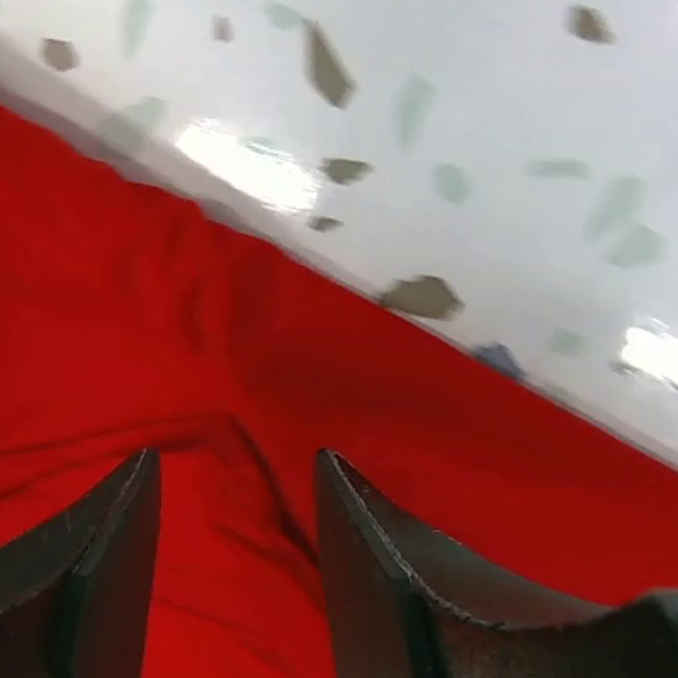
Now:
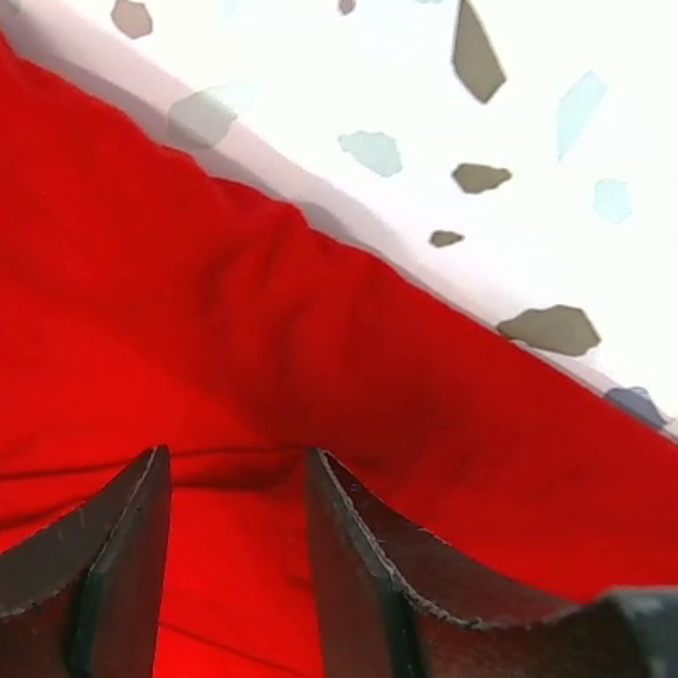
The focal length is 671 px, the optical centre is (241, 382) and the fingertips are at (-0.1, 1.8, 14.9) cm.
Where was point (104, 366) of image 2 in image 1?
[57, 350]
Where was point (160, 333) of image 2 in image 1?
[94, 316]
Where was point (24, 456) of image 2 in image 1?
out of view
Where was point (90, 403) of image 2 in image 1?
[49, 385]
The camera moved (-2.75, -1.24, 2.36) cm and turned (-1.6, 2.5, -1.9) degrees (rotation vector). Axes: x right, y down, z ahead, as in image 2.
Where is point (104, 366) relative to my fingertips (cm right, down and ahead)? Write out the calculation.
Match in image 1: (57, 350)
Lens distortion: small
With the camera's turn undone = (57, 350) rotated by (1.6, -2.5, 1.9) degrees = (26, 324)
Shift in x = 26 − 104 = -78 px
Pixels from centre = 26 − 241 = -215 px
Depth = (focal length × move right − pixels from centre × move ahead) ÷ shift = (671 × (-2.75) − (-215) × 2.36) ÷ (-78) = (-1845.25 − (-507.4)) ÷ (-78) = -1337.85 ÷ (-78) = 17.2 cm
Right of the camera = (x − centre x) × depth ÷ focal length = (104 − 241) × 17.2 ÷ 671 = -3.5 cm
Down from the camera = (y − centre y) × depth ÷ focal length = (366 − 382) × 17.2 ÷ 671 = -0.4 cm
Offset = (right, down, depth) − fingertips = (-3.5, -0.4, 17.2) − (-0.1, 1.8, 14.9) = (-3.4, -2.2, 2.3) cm
Between the fingers? no
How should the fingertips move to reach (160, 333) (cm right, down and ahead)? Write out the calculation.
Match in image 1: (94, 316)
Lens distortion: small
With the camera's turn undone = (94, 316) rotated by (1.6, -2.5, 1.9) degrees = (65, 291)
Shift in x = 65 − 160 = -95 px
Pixels from centre = 65 − 241 = -176 px
Depth = (focal length × move right − pixels from centre × move ahead) ÷ shift = (671 × (-2.75) − (-176) × 2.36) ÷ (-95) = (-1845.25 − (-415.36)) ÷ (-95) = -1429.89 ÷ (-95) = 15.1 cm
Right of the camera = (x − centre x) × depth ÷ focal length = (160 − 241) × 15.1 ÷ 671 = -1.8 cm
Down from the camera = (y − centre y) × depth ÷ focal length = (333 − 382) × 15.1 ÷ 671 = -1.1 cm
Offset = (right, down, depth) − fingertips = (-1.8, -1.1, 15.1) − (-0.1, 1.8, 14.9) = (-1.7, -2.9, 0.2) cm
Between the fingers? no
